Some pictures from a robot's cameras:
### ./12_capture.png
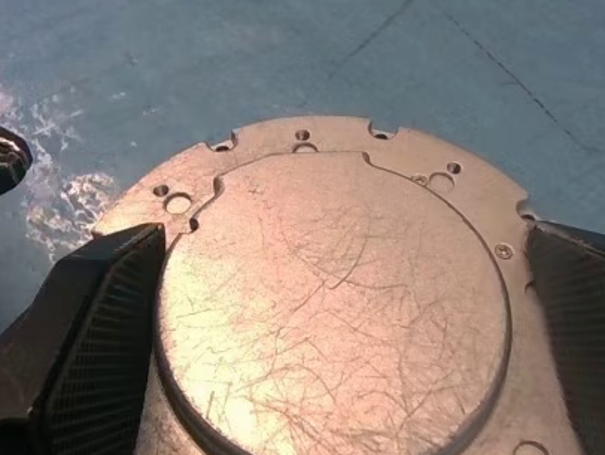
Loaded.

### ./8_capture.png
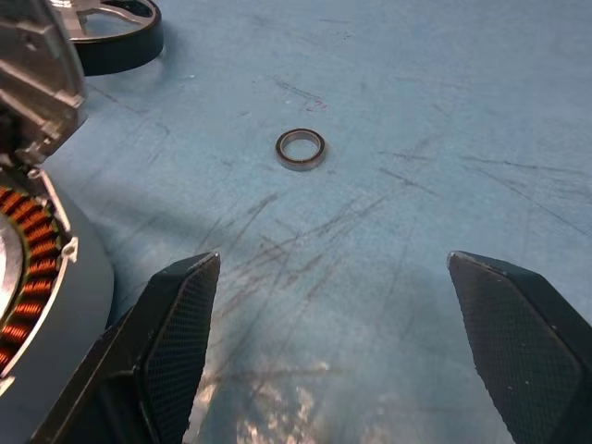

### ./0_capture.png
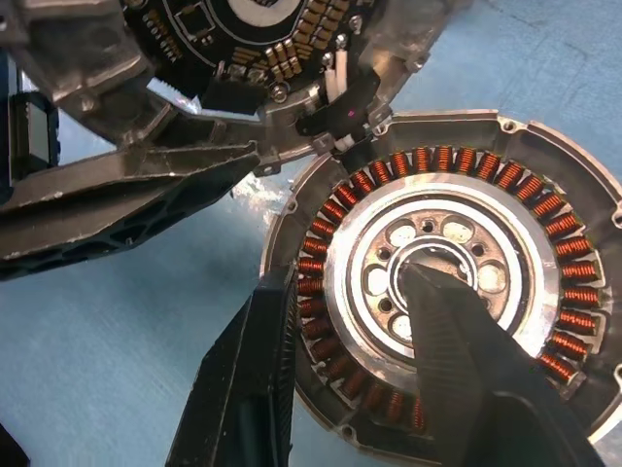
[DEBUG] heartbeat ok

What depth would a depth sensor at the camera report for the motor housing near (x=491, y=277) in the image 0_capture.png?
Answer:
10.4 cm
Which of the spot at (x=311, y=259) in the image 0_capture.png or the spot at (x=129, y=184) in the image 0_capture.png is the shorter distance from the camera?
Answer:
the spot at (x=129, y=184) in the image 0_capture.png
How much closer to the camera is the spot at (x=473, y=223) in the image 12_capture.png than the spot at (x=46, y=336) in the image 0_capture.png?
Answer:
7.8 cm
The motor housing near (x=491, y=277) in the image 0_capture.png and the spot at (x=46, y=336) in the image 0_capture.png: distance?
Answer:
19.7 cm
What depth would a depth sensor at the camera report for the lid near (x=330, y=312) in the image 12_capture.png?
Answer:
9.0 cm
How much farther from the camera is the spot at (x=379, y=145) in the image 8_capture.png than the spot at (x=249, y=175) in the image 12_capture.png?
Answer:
4.9 cm
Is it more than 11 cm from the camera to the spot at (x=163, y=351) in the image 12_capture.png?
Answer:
no
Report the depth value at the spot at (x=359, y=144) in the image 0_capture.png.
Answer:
11.2 cm
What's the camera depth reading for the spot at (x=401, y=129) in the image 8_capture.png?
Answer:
16.1 cm
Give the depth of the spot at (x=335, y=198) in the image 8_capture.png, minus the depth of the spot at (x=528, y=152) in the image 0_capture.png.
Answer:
3.0 cm
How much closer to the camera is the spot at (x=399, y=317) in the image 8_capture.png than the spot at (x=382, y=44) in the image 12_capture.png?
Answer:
8.0 cm
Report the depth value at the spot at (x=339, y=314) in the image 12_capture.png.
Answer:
9.0 cm
